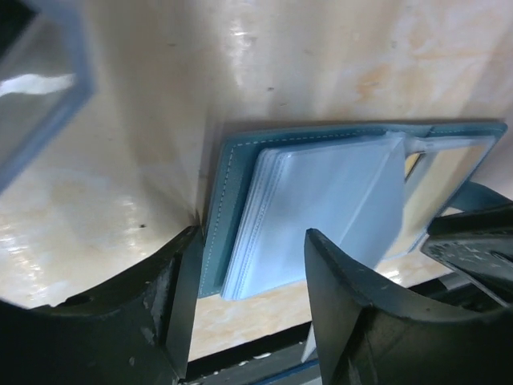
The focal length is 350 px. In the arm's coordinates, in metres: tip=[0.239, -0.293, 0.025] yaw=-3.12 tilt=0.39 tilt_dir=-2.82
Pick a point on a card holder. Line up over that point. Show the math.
Card holder: at (353, 176)
Where the gripper would land: (247, 231)
Gap right in the picture ≈ 0.049 m
Gap up in the picture ≈ 0.017 m
Picture right, in the arm's axes = (cos(yaw), sin(yaw)) = (cos(-3.12), sin(-3.12)) = (-1.000, -0.022)
Picture up, in the arm's axes = (-sin(yaw), cos(yaw)) = (0.022, -1.000)
Move = gap right · picture right + gap up · picture up = 0.049 · (-1.000, -0.022) + 0.017 · (0.022, -1.000) = (-0.049, -0.018) m
Target = tip + move = (0.239, -0.293) + (-0.049, -0.018) = (0.190, -0.311) m
Distance to move = √((-0.049)² + (-0.018)²) = 0.052 m
Lined up to begin with (within 0.02 m)? 0.052 ≥ 0.02, so no
